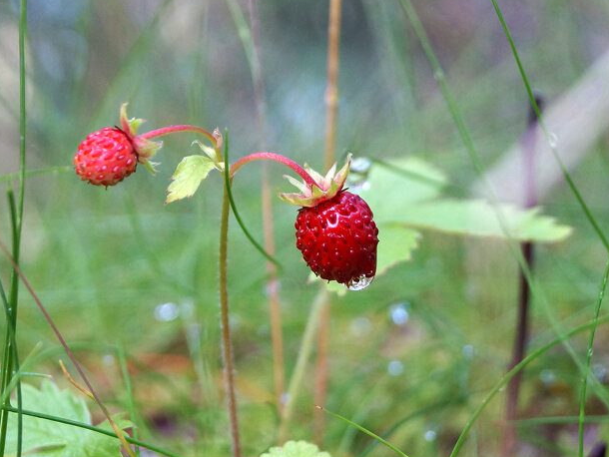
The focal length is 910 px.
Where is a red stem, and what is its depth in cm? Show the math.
Position in the image: (281, 160)
Opposite edges: (240, 159), (312, 177)
Size in pixels = sqrt((312 - 240)**2 + (177 - 159)**2) = 74 px
Actual size ~ 1.0 cm
Depth = focal length * actual size / size in pixels = 910 * 1.0 / 74 = 12.3 cm
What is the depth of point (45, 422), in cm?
14.3
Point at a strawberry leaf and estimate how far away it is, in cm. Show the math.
Position in the image: (431, 211)
Opposite edges: (352, 189), (568, 231)
Size in pixels = sqrt((568 - 352)**2 + (231 - 189)**2) = 220 px
Actual size ~ 4.1 cm
Depth = focal length * actual size / size in pixels = 910 * 4.1 / 220 = 17.0 cm
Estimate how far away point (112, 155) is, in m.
0.126
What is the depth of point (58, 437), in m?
0.139
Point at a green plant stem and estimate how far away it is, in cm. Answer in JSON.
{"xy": [228, 340], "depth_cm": 14.0}
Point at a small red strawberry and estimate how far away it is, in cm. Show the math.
Position in the image: (334, 228)
Opposite edges: (308, 167), (358, 289)
Size in pixels = sqrt((358 - 308)**2 + (289 - 167)**2) = 132 px
Actual size ~ 1.8 cm
Depth = focal length * actual size / size in pixels = 910 * 1.8 / 132 = 12.4 cm
